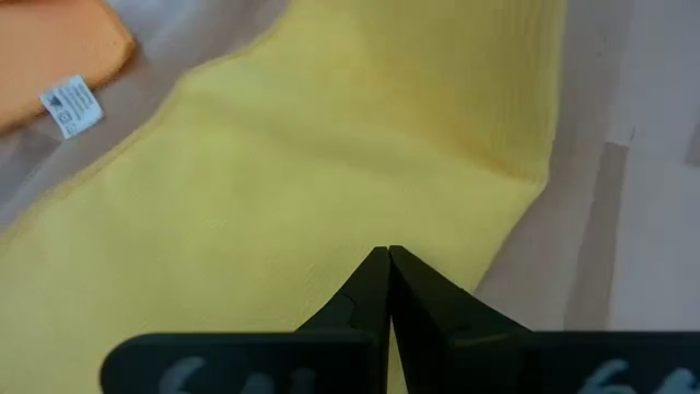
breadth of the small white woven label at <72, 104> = 2 cm
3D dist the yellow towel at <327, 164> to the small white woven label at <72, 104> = 13 cm
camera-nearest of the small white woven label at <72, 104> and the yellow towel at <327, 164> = the yellow towel
